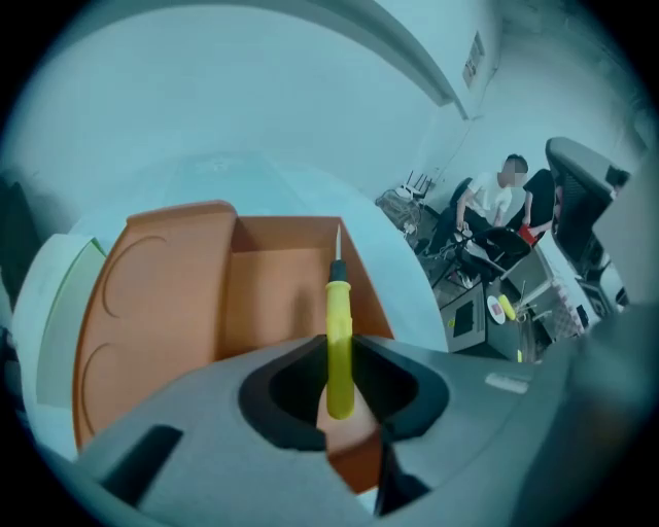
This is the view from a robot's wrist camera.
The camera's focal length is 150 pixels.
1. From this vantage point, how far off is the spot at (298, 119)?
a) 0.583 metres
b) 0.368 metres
a
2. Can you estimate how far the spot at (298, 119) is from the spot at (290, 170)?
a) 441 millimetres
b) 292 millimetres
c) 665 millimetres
a
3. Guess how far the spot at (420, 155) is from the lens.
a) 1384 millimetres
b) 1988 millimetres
a
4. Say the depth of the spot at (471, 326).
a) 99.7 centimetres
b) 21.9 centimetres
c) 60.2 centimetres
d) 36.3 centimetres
c
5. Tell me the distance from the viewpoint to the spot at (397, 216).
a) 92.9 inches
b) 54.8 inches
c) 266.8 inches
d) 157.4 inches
b
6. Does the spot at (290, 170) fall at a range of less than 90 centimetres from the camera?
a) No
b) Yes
b
